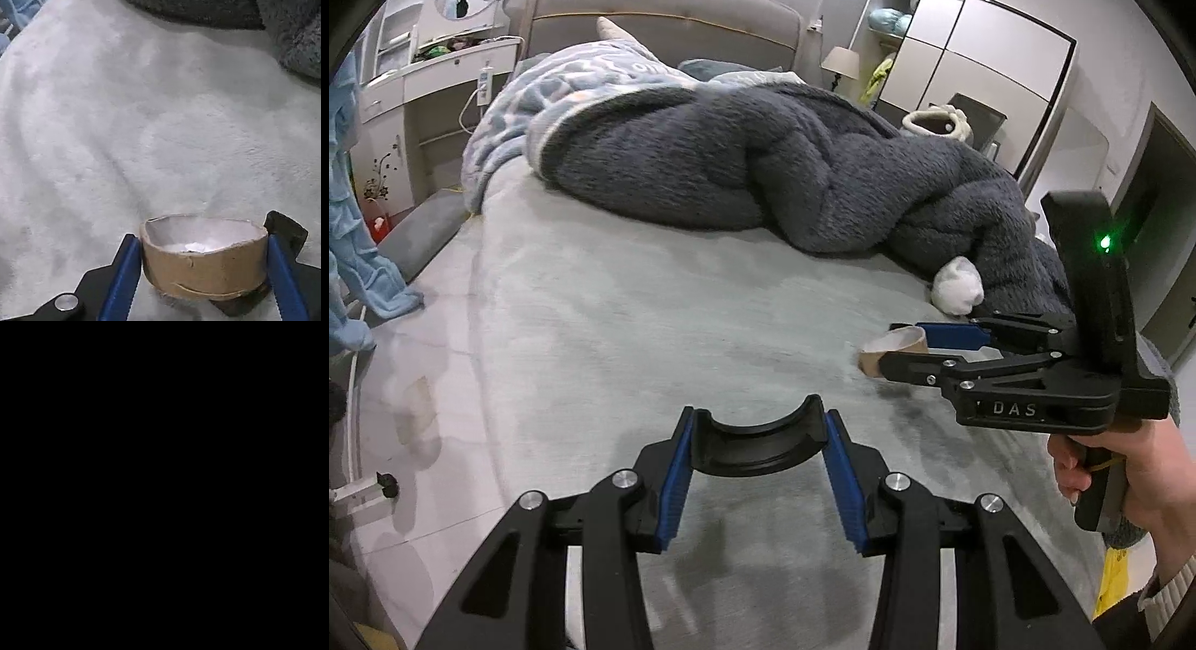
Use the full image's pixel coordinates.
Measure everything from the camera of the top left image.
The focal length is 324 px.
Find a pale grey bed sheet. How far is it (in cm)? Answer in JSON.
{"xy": [178, 127], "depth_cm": 18.8}
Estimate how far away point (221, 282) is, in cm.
10.6
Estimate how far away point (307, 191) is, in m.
0.161
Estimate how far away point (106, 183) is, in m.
0.167
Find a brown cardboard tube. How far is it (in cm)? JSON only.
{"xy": [204, 264], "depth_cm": 10.4}
